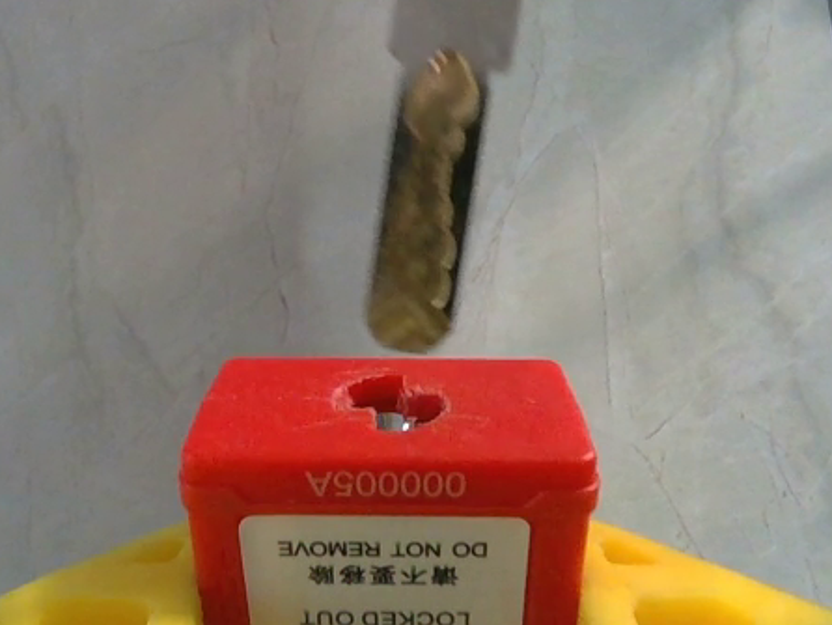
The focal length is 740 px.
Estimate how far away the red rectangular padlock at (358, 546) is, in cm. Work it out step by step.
Actual span ≈ 3.5 cm
Opposite edges: (194, 546), (582, 546)
Apparent span = 582 − 194 = 388 px
Distance from the camera = focal length × actual span / apparent span = 740 × 3.5 / 388 = 6.7 cm
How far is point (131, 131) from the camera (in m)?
0.399
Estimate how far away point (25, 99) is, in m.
0.438
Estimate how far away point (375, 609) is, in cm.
6.9
